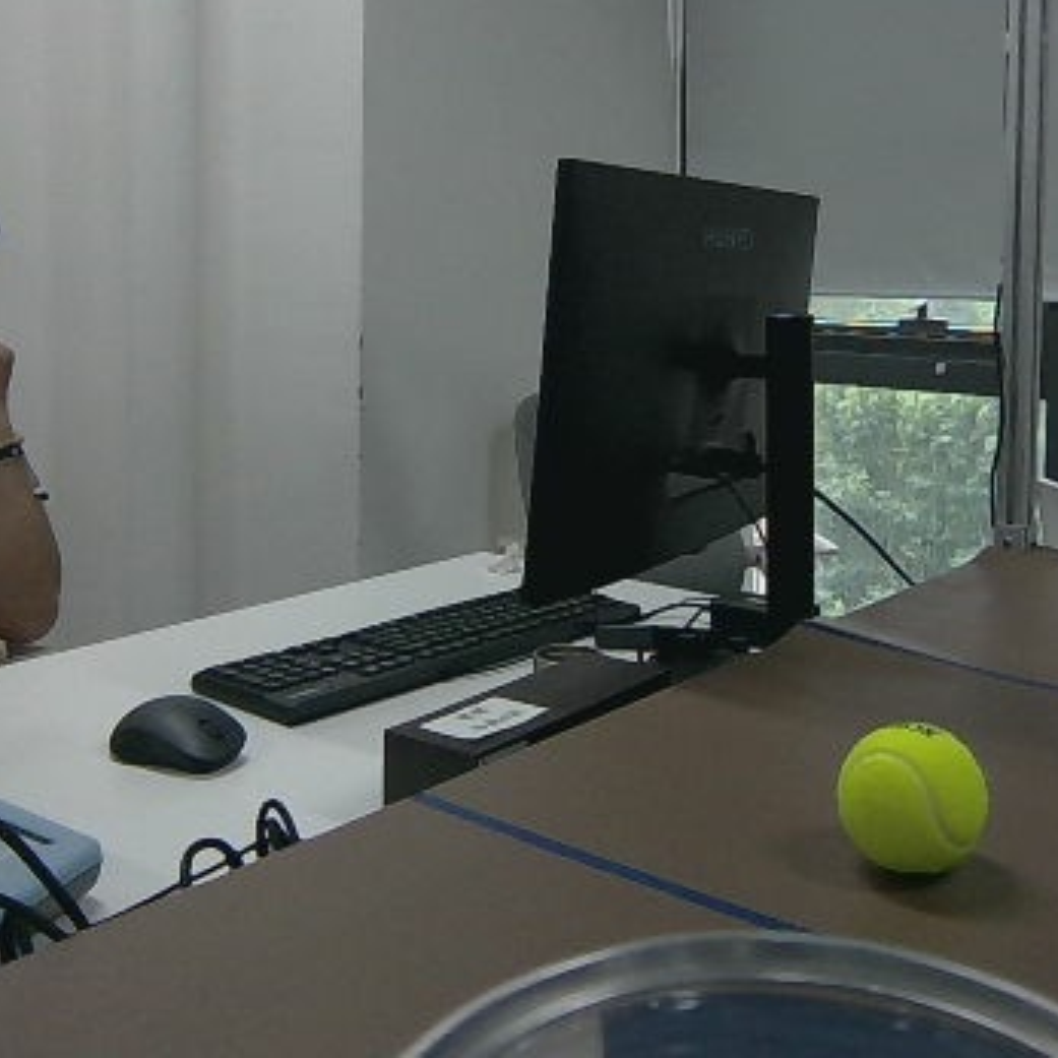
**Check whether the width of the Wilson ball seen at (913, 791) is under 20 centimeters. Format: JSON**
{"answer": true}

